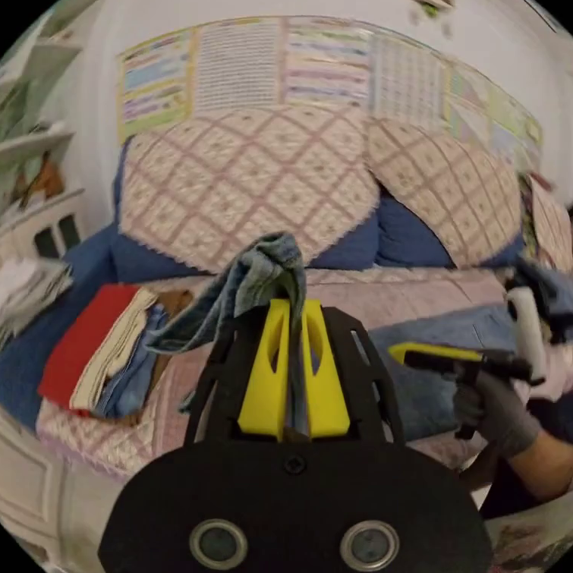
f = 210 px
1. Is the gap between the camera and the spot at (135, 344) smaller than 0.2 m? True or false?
False
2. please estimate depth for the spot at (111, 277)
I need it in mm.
Approx. 917 mm
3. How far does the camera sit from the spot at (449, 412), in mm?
Approx. 396 mm
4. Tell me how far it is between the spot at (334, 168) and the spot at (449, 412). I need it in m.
Approx. 0.996 m
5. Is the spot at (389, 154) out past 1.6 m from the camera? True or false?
False
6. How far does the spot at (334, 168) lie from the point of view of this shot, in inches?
Approx. 33.9 in
